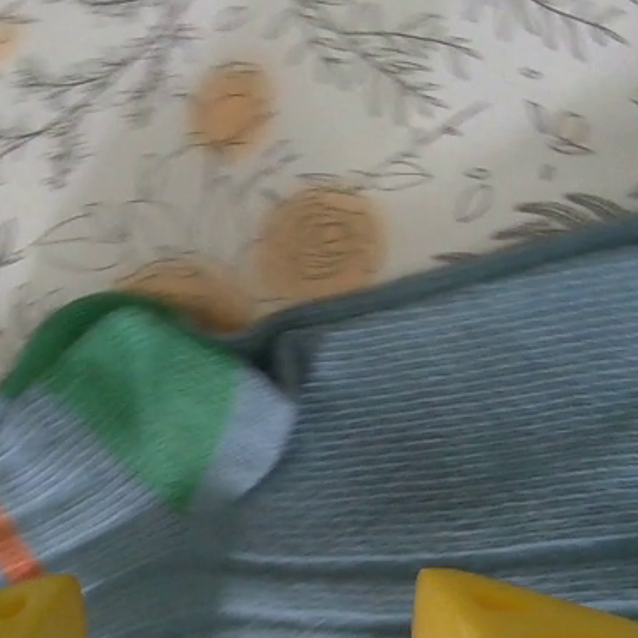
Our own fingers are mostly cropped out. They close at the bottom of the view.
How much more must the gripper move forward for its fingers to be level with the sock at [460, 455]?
Close to 4.4 cm.

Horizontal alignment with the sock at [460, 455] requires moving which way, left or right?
right

